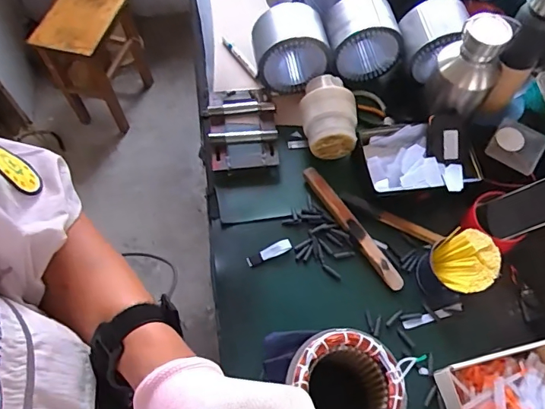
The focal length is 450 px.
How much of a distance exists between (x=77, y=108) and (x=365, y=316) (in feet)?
5.459

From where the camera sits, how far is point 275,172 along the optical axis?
0.911m

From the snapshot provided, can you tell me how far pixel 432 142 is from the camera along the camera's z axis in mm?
896

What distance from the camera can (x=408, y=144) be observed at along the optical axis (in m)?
0.911

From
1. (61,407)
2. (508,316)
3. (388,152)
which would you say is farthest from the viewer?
(388,152)

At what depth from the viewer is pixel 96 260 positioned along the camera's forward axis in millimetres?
370

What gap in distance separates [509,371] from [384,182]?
14.44 inches

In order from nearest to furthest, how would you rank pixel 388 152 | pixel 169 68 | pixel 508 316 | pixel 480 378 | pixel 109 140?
pixel 480 378
pixel 508 316
pixel 388 152
pixel 109 140
pixel 169 68

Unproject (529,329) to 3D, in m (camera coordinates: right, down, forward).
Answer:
(0.450, 0.219, 0.796)

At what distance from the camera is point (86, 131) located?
187.1 centimetres

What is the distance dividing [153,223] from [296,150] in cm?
87.6

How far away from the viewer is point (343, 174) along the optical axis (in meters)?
0.939

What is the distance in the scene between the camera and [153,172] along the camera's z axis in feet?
6.069

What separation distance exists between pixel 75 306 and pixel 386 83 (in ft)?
2.919

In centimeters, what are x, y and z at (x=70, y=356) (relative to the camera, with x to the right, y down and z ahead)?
(-13.7, 10.3, 30.8)

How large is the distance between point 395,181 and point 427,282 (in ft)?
0.650

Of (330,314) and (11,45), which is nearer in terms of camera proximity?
(330,314)

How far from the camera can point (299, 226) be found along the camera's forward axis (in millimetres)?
867

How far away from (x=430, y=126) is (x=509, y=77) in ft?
0.649

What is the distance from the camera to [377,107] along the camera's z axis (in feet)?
3.321

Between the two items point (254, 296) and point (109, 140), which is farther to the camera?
point (109, 140)

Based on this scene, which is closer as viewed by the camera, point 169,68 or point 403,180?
point 403,180

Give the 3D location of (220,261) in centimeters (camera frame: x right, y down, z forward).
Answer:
(-9.5, 10.4, 83.6)
